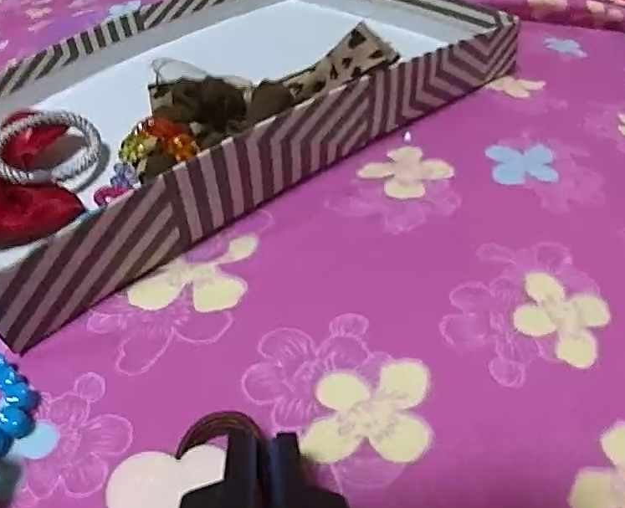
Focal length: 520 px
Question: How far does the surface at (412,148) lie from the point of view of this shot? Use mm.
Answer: Approx. 238 millimeters

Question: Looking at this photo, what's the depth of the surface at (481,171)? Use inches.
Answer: Approx. 8.7 inches

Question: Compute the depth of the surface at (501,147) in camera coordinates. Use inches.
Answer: Approx. 9.3 inches

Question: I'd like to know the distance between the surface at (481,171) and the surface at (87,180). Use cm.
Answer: Approx. 18.8 centimeters

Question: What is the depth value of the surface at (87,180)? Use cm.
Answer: Approx. 23.8 centimeters

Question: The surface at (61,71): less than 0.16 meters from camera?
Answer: No

